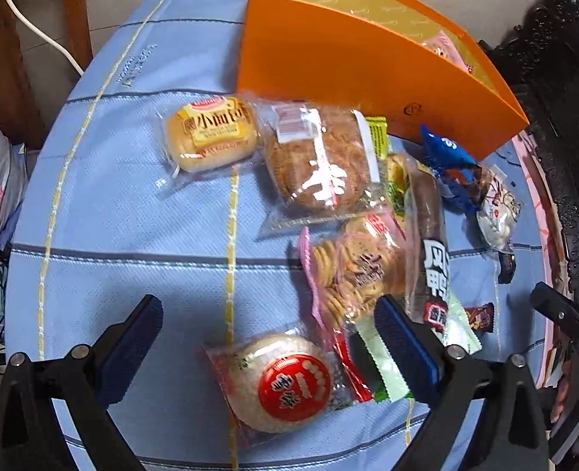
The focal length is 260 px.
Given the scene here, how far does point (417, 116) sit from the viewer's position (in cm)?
22.3

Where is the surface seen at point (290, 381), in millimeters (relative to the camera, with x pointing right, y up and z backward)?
(3, -94, -149)

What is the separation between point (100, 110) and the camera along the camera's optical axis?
18.2 centimetres

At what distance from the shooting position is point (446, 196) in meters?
0.23

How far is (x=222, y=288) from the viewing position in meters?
0.17

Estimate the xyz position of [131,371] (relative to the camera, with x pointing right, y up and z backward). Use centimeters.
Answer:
(-5.4, -4.9, -6.9)

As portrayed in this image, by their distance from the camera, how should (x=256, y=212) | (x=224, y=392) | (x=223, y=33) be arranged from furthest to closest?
1. (x=223, y=33)
2. (x=256, y=212)
3. (x=224, y=392)

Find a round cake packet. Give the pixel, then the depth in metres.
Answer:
[285,382], 0.148 metres

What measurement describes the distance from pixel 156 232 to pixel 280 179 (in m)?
0.10

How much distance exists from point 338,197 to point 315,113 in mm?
61

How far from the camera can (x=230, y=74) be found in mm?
230

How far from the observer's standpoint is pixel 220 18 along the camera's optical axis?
261 millimetres

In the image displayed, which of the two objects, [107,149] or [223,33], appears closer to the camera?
[107,149]

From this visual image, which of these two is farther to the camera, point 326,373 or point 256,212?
point 256,212

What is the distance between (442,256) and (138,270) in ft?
0.71

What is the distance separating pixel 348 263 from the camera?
166 millimetres

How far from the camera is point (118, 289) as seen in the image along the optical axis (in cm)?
15.2

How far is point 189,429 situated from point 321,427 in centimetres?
9.7

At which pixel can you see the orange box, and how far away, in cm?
(338, 57), 16.8 cm
